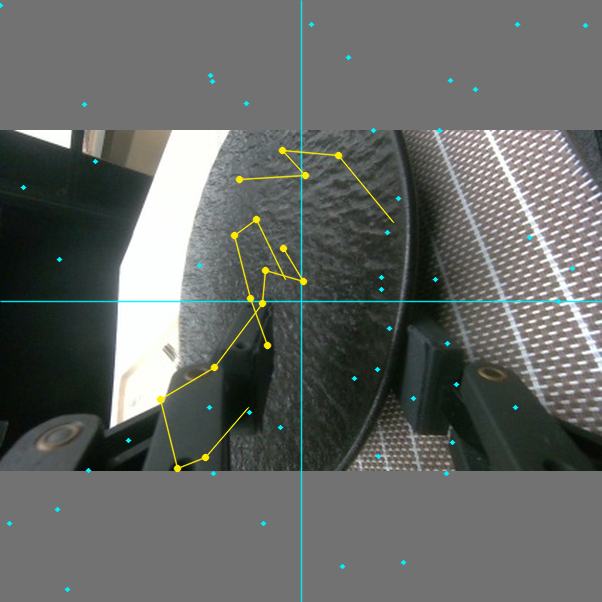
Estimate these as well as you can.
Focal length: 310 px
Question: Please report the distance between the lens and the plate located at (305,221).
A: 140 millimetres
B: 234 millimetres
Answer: A

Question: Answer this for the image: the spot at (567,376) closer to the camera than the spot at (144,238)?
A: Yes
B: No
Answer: A

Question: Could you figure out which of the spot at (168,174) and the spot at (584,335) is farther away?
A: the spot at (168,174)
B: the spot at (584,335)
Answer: A

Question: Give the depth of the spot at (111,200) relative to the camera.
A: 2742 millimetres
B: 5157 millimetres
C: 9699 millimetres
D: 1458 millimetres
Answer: D

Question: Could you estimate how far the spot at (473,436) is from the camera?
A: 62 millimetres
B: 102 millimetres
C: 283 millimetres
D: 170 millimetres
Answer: A

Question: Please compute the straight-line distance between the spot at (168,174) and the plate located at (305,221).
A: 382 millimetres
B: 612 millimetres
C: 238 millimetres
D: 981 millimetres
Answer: A

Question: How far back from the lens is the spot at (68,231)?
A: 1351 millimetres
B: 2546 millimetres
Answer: A

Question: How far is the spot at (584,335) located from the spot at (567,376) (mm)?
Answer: 10 millimetres

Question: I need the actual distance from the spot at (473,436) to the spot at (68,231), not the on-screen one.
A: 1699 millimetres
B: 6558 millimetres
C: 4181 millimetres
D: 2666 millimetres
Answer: A

